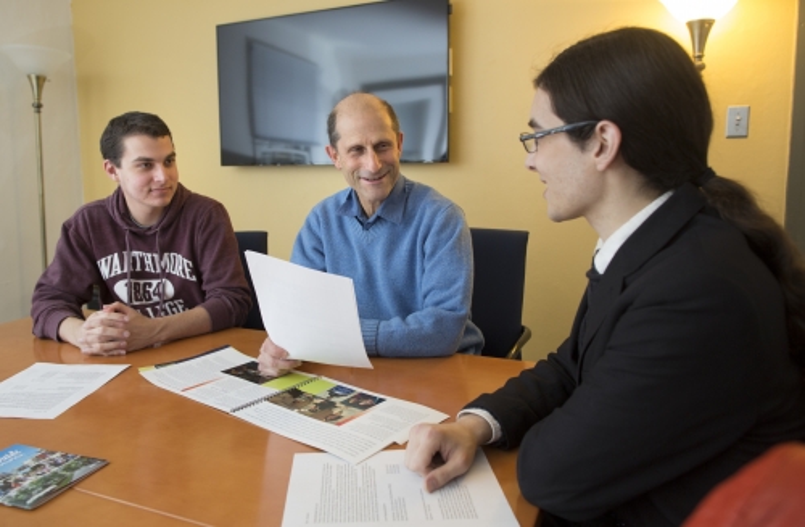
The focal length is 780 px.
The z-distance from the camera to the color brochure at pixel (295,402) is 4 ft.
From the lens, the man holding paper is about 5 ft away.
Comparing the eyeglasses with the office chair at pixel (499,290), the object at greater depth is the office chair.
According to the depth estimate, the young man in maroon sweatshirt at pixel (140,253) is 6 ft from the camera.
